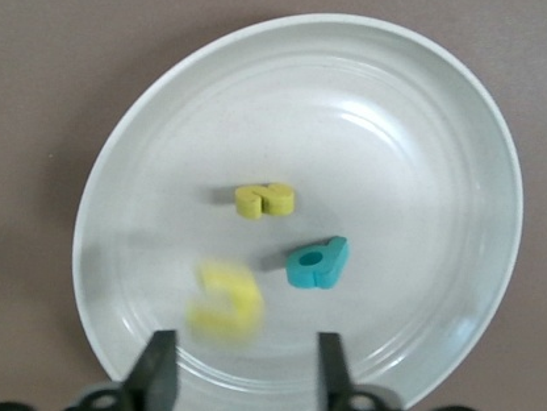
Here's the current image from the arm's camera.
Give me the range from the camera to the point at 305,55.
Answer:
Approximately 20.4 centimeters.
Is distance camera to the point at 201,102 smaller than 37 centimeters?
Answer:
Yes
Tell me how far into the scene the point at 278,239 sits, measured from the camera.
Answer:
23.5 centimeters or so.
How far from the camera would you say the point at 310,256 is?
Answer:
It's roughly 23.3 centimeters from the lens.
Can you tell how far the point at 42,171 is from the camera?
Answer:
It's 20.5 centimeters away.
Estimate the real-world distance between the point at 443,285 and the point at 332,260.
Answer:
Looks like 7.1 centimeters.
